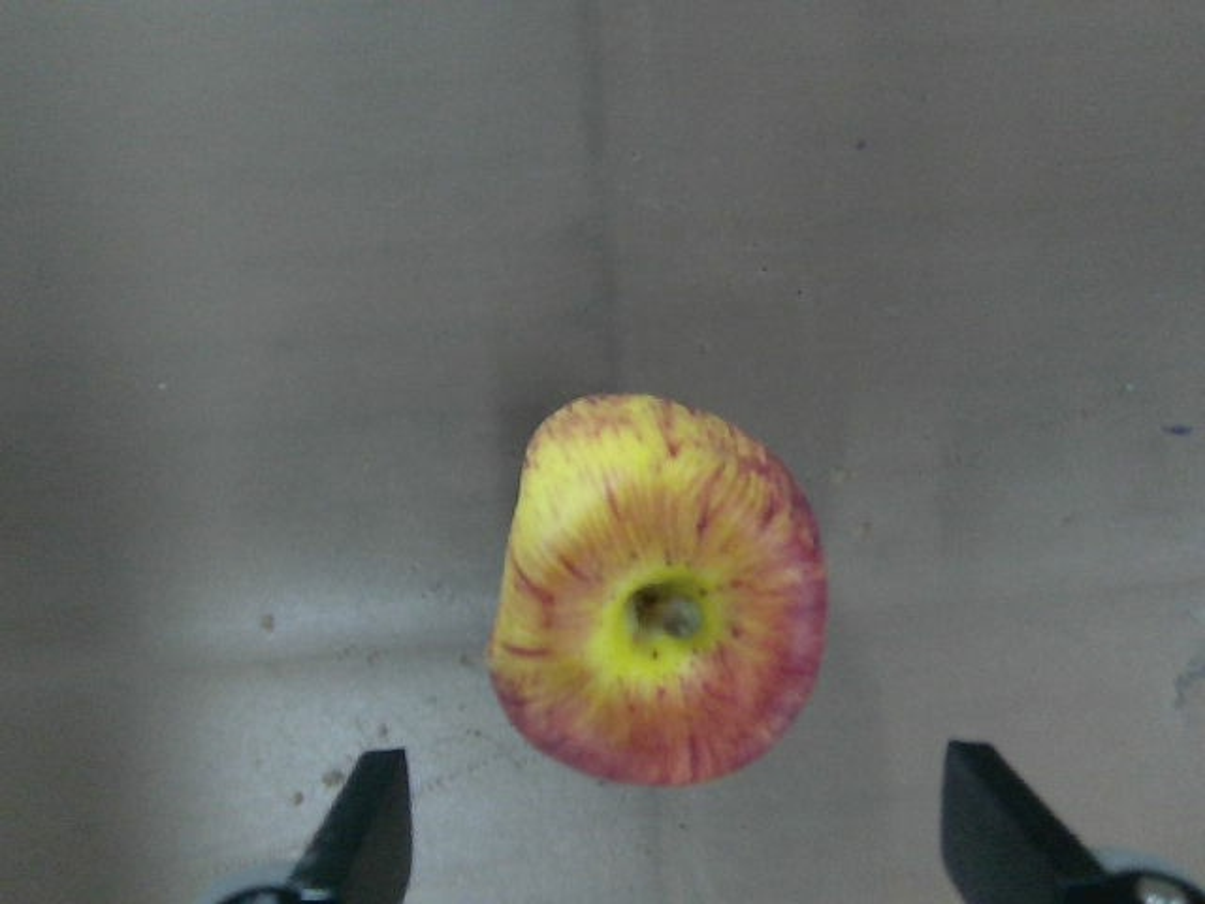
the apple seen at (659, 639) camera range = 5.9 inches.
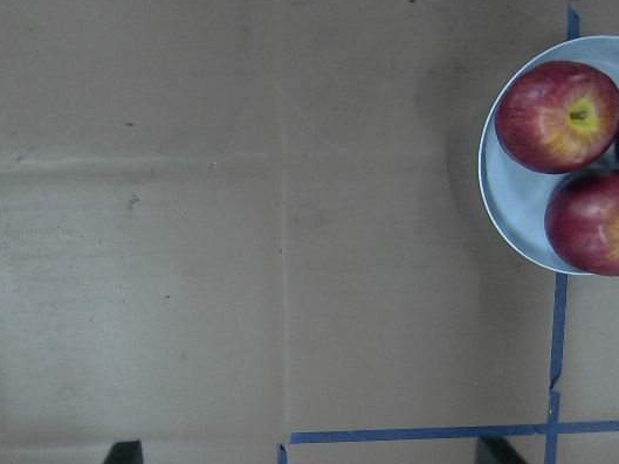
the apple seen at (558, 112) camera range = 14.5 inches.
